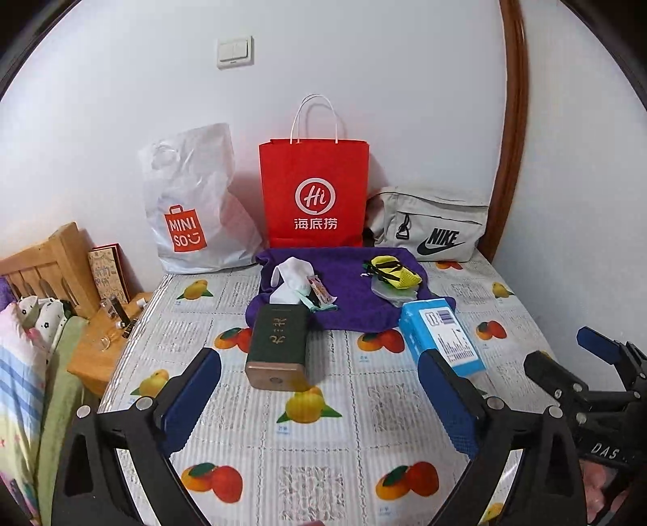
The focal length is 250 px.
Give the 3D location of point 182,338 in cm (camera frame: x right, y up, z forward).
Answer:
(-25.0, -10.3, 39.4)

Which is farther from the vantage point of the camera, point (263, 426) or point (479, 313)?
point (479, 313)

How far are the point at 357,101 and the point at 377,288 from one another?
45.5cm

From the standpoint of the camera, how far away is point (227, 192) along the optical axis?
0.443 m

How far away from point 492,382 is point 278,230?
1.777 feet

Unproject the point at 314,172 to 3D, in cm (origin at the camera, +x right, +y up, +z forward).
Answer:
(-1.0, 22.4, 47.7)

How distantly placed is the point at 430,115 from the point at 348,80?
0.779ft

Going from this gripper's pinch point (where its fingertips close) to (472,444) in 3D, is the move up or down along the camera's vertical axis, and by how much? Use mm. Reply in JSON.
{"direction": "down", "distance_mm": 18}

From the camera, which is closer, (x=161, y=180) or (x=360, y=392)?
(x=360, y=392)

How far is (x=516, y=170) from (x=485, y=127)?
16.9 cm

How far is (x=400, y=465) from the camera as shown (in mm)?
241

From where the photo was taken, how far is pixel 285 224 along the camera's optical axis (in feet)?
1.805

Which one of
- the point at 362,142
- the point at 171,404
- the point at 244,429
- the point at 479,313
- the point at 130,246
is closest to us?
the point at 171,404

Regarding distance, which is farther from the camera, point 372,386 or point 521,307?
point 521,307

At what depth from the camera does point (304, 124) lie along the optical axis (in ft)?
1.695

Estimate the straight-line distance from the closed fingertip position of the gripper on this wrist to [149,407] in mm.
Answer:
90

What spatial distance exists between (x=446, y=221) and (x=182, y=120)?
2.350 ft

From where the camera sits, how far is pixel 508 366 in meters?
0.344

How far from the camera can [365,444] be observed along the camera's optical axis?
26.9 centimetres

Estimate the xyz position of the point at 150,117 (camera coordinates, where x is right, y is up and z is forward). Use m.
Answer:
(-0.446, 0.432, 0.433)

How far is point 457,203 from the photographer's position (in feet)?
1.787

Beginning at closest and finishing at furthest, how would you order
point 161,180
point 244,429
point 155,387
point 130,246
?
point 244,429 → point 155,387 → point 161,180 → point 130,246

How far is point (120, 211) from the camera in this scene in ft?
1.871

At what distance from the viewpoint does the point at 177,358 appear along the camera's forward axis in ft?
1.177

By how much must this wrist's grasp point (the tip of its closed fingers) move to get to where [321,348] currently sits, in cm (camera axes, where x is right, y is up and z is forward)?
(0.3, -7.6, 26.6)

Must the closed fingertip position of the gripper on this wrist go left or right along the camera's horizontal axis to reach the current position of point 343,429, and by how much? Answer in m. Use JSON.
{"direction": "right", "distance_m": 0.032}

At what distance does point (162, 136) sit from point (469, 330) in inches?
33.74
